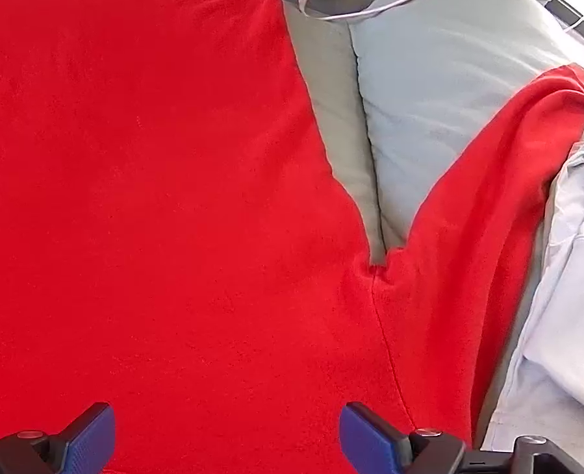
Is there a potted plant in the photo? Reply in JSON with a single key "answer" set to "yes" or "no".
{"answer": "no"}
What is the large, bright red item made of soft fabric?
A piece of clothing
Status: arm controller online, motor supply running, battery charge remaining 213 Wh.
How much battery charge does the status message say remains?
The battery has 213 Wh of charge remaining.
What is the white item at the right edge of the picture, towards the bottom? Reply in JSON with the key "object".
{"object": "white fabric"}
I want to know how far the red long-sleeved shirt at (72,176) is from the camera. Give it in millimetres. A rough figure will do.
253mm
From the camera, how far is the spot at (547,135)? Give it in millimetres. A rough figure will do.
350mm
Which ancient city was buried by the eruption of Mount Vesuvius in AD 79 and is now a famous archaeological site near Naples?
Pompeii was buried by the eruption of Mount Vesuvius in AD 79.
